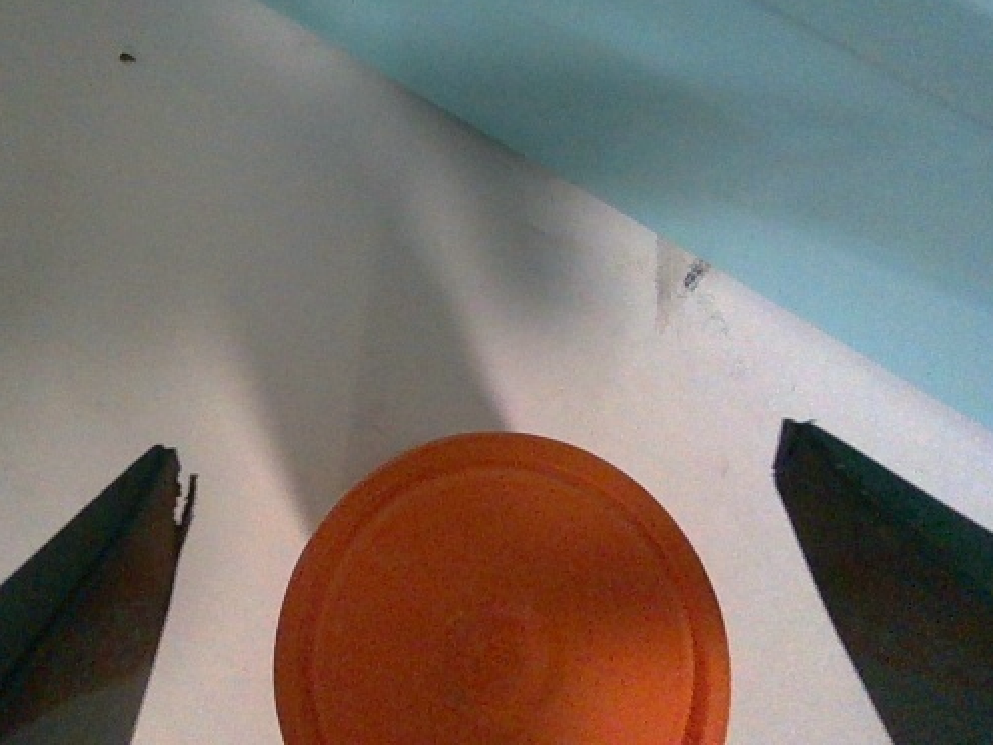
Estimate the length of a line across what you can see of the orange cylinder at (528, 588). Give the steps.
True size ≈ 4.5 cm
Edges: (289, 588), (711, 588)
Size in the image = 711 - 289 = 422 px
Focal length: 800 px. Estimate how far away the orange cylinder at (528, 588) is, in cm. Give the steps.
Distance = focal length · true size / size in the image = 800 · 4.5 / 422 = 8.5 cm
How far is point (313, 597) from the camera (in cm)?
8.4
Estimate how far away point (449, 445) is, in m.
0.089
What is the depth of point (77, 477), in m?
0.158
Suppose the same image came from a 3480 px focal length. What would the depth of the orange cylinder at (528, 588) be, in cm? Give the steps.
Distance = focal length · true size / size in the image = 3480 · 4.5 / 422 = 37.1 cm
